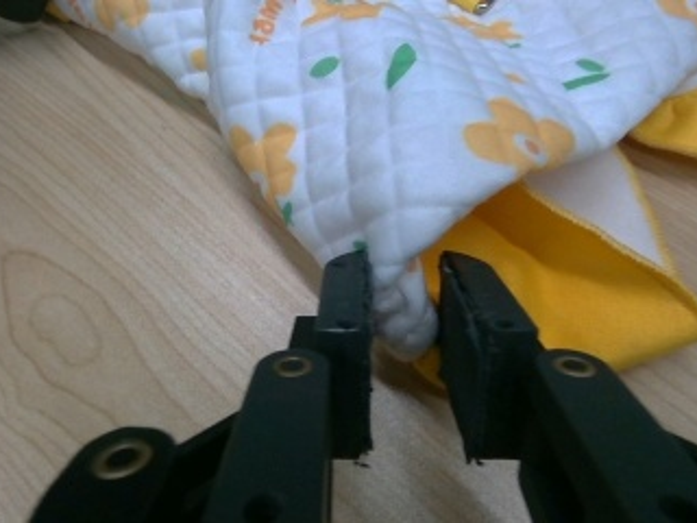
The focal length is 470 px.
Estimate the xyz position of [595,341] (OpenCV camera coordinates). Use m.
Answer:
(0.060, 0.019, 0.112)

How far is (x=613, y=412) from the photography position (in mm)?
58

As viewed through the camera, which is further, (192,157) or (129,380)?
(192,157)

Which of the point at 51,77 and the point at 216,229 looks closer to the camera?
the point at 216,229

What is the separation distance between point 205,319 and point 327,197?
0.05 meters

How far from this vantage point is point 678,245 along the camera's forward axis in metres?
0.13

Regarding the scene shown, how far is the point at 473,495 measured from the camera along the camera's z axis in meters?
0.10

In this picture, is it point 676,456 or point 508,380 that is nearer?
point 676,456

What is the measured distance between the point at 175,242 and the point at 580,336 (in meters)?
0.11

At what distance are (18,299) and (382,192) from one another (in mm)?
103

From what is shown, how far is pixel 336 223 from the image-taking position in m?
0.10

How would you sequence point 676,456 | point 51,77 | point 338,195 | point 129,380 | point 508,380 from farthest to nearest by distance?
point 51,77
point 129,380
point 338,195
point 508,380
point 676,456

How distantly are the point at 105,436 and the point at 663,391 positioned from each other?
0.12 m

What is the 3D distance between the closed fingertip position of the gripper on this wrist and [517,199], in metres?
0.04

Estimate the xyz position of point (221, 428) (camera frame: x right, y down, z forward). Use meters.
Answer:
(-0.018, 0.024, 0.068)

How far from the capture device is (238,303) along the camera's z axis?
12.5 centimetres

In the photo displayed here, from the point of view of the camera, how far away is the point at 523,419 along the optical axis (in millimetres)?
73

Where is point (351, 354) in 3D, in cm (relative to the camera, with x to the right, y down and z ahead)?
(0.1, 1.4, 7.2)

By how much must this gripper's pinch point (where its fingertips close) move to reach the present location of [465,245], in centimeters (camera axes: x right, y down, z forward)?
(1.6, -1.3, 0.3)

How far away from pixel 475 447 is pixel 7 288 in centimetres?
12.5

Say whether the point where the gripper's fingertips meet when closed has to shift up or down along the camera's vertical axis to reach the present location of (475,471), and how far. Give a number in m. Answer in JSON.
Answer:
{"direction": "down", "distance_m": 0.038}

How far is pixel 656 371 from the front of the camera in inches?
4.49

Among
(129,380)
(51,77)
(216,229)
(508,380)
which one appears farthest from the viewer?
(51,77)

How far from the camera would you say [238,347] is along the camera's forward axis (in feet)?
0.39

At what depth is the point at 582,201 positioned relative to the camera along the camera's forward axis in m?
0.12

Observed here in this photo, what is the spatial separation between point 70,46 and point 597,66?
0.18m

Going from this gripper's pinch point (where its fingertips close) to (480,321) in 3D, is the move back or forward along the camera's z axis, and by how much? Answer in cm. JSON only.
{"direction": "back", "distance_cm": 3.7}
